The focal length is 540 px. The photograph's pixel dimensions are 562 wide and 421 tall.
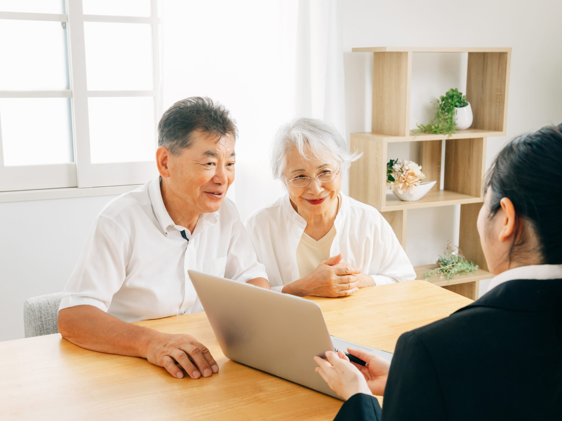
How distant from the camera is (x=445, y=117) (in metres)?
3.05

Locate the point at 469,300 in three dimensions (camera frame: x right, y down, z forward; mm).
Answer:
(575, 274, 1646)

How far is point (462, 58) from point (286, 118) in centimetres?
124

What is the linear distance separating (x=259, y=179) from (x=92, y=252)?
1.32 meters

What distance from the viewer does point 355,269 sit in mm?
1871

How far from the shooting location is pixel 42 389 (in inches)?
47.2

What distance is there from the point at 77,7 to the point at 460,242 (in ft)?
8.58

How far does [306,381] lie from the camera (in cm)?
121

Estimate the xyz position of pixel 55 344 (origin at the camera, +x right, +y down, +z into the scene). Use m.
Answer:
(-0.60, 0.36, 1.45)

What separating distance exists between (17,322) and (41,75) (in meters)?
1.21

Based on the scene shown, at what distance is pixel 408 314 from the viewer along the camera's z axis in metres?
1.63

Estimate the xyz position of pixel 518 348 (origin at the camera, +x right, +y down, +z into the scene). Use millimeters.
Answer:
(323, 187, 735)

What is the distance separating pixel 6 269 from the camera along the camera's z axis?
2.57m

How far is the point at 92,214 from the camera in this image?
2.72 meters

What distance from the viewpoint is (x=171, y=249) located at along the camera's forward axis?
1.76 m

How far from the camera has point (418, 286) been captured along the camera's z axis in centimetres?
188

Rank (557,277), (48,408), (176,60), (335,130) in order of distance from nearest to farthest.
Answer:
1. (557,277)
2. (48,408)
3. (335,130)
4. (176,60)

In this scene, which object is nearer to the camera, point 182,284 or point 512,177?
point 512,177

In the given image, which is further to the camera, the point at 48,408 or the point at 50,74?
the point at 50,74

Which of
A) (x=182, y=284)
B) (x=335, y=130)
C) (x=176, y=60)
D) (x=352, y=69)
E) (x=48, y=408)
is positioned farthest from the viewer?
(x=352, y=69)

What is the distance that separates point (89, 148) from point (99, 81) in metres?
0.35

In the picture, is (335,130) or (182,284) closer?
(182,284)

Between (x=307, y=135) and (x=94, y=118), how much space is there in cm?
128
